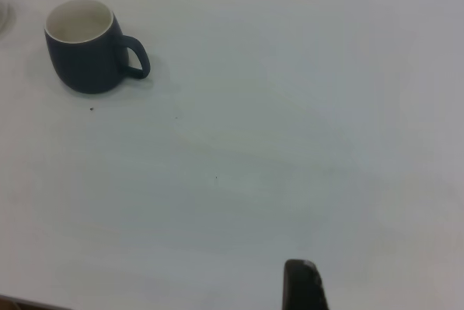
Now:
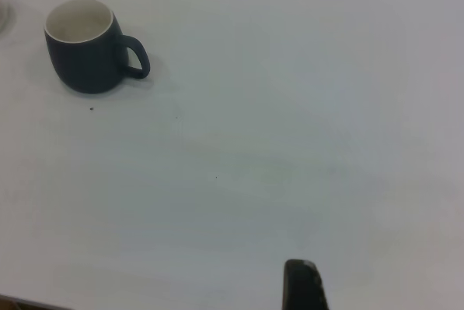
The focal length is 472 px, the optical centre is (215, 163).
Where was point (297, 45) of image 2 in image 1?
[297, 46]
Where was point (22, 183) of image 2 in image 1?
[22, 183]
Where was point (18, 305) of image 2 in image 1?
[18, 305]
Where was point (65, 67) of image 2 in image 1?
[65, 67]
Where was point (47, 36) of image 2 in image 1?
[48, 36]
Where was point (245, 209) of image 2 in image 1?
[245, 210]
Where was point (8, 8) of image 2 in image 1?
[9, 8]
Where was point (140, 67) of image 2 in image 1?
[140, 67]
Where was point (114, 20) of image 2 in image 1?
[114, 21]
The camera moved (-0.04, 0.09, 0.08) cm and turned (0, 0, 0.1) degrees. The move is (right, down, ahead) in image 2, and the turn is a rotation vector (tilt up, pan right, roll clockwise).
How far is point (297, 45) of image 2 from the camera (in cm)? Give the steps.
In image 1: (297, 46)
Lens distortion: small
Without the rotation = (297, 46) rotated by (0, 0, -0.1) degrees = (297, 46)
Parallax in y = 46 − 45 = 1 px, too small to triangulate
Estimated depth ≈ 65.3 cm
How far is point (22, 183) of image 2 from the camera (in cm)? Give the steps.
In image 1: (22, 183)
Lens distortion: small
Without the rotation = (22, 183) rotated by (0, 0, -0.1) degrees = (22, 183)
Parallax in x = 22 − 22 = 0 px, too small to triangulate
Estimated depth ≈ 54.0 cm
